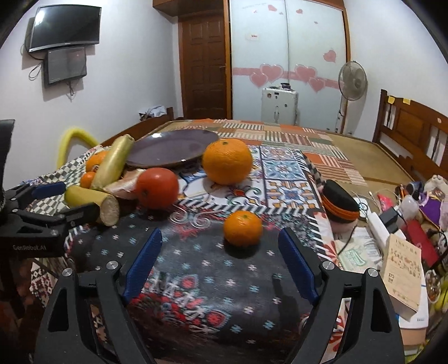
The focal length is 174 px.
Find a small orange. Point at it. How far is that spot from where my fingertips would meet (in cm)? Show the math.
Where the fingertips would meet: pixel (220, 233), depth ≈ 12.9 cm
Small orange: pixel (243, 228), depth ≈ 13.6 cm
Forward = object depth − fingertip depth = 13.6 − 12.9 = 0.7 cm
Right of the fingertips ≈ 1.8 cm
Down from the fingertips ≈ -0.2 cm
Total distance = √(forward² + right² + down²) = √(0.7² + 1.8² + (-0.2)²) = 1.9 cm
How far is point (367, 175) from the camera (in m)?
0.607
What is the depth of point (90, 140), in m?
1.152
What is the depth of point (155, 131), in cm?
117.7
